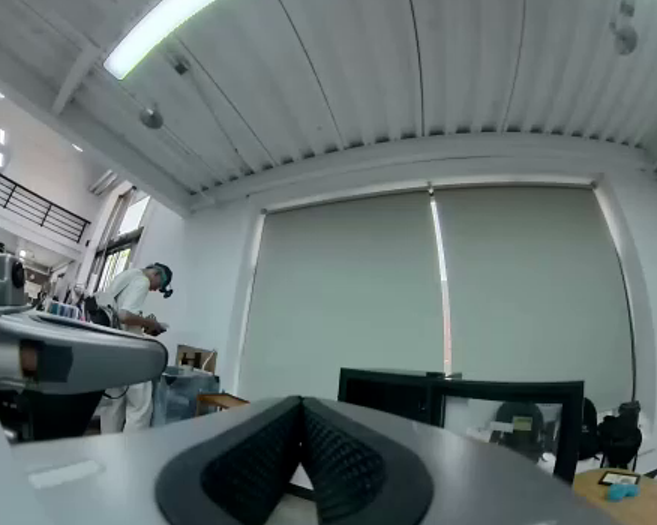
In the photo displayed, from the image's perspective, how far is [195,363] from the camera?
1706 mm

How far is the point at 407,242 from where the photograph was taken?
75.18 inches

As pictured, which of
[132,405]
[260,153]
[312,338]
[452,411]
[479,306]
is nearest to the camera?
[452,411]

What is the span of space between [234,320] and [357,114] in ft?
6.98

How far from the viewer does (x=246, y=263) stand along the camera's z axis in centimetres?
220.8

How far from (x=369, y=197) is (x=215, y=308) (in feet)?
6.10

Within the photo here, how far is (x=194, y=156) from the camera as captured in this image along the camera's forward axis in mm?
2179

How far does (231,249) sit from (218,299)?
0.54 metres

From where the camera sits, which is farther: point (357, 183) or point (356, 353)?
point (357, 183)

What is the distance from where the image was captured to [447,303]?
1620mm

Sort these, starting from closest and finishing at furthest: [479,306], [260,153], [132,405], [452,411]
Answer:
[452,411]
[132,405]
[479,306]
[260,153]

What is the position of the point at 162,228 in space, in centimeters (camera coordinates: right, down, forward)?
(-248.6, -57.4, 292.2)

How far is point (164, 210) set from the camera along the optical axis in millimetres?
3111

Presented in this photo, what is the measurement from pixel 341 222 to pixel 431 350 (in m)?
1.35

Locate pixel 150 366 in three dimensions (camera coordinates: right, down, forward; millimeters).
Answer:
(-103, 59, 99)

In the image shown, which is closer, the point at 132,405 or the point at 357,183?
the point at 132,405

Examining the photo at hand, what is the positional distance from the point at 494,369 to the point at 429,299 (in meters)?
0.70

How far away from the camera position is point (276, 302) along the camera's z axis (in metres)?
2.06

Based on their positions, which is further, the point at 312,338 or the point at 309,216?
the point at 309,216

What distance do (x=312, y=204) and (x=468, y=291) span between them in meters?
1.66

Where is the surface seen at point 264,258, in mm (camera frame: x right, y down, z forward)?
(-660, -46, 2301)

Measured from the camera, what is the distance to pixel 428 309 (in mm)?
1647

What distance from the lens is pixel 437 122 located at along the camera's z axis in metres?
1.77
